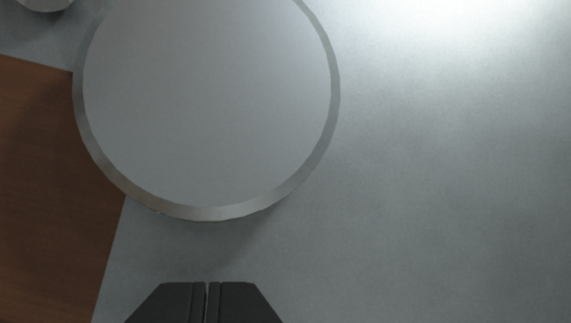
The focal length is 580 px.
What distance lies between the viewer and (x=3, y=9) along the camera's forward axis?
0.686ft

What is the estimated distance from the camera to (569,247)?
22.7 centimetres

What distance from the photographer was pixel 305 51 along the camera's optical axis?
0.186 metres

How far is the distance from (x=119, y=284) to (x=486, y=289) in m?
0.133

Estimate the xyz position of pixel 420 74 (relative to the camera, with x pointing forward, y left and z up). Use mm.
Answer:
(228, -52, 34)

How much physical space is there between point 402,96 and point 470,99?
27 mm

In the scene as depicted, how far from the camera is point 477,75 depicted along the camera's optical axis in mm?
231

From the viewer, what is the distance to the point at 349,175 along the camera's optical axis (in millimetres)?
219

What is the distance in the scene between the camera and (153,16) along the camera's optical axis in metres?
0.180

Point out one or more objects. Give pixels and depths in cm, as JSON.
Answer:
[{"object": "can", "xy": [206, 91], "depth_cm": 18.0}]

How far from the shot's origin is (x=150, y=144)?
175mm

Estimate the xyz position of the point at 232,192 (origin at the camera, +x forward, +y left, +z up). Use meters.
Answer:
(0.177, 0.016, -0.009)

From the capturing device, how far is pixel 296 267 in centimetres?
21.2

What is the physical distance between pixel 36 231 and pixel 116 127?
56mm

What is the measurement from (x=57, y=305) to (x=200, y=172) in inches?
2.88
